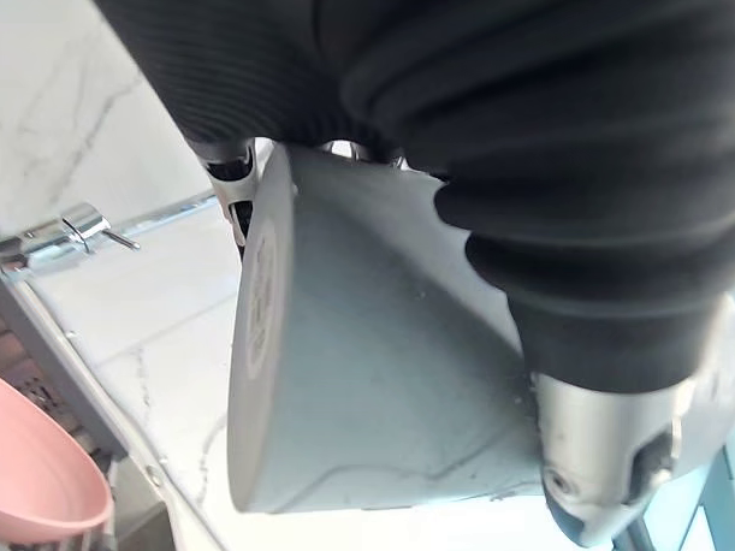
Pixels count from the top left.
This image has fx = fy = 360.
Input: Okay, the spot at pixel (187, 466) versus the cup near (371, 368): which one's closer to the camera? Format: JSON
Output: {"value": "cup near (371, 368)"}
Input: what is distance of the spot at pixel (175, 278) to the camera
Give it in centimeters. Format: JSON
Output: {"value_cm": 51.1}
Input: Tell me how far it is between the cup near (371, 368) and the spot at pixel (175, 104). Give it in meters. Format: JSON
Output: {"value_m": 0.074}
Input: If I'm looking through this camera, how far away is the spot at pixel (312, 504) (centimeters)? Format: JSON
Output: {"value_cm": 7.3}
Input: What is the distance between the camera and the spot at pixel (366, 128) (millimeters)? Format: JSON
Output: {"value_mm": 92}
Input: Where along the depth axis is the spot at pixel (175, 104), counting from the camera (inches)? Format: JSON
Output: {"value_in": 3.4}
